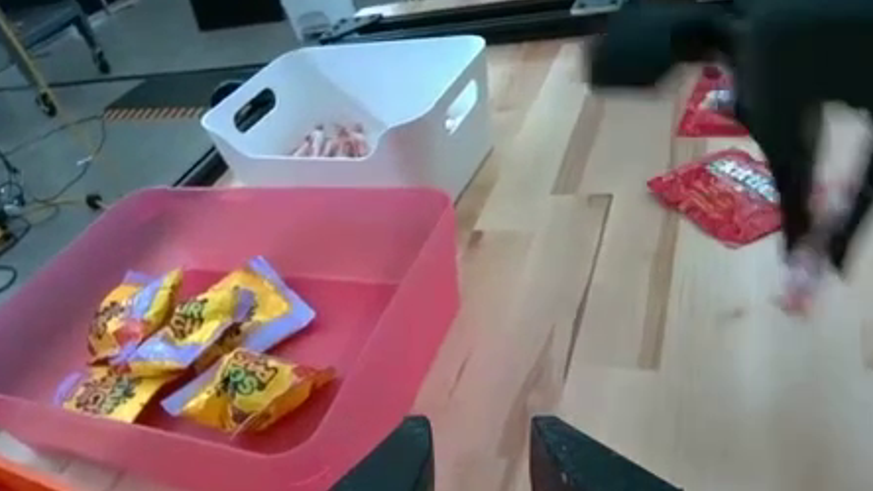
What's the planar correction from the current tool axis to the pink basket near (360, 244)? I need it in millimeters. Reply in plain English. To center the pink basket near (360, 244) on the tool axis, the gripper moves 51 millimetres left and 30 millimetres down.
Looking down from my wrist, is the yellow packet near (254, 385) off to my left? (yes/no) yes
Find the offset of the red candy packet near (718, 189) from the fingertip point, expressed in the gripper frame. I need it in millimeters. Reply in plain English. About 172 millimetres right, 4 millimetres up and 305 millimetres forward.
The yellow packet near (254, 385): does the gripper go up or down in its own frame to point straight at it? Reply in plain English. In the gripper frame, the vertical direction toward the yellow packet near (254, 385) is down.
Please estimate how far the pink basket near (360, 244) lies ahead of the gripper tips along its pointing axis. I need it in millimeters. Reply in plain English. Roughly 298 millimetres ahead of the tips.
